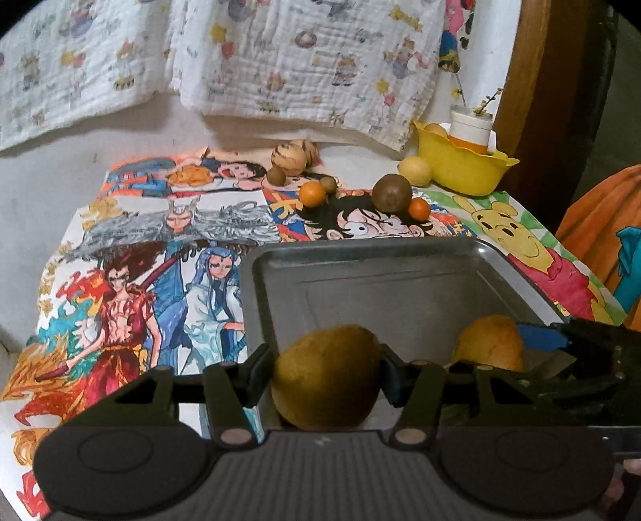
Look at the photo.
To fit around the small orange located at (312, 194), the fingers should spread 3.3 cm.
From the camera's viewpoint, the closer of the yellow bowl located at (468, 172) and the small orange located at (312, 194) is the small orange.
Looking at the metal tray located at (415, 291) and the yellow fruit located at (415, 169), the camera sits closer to the metal tray.
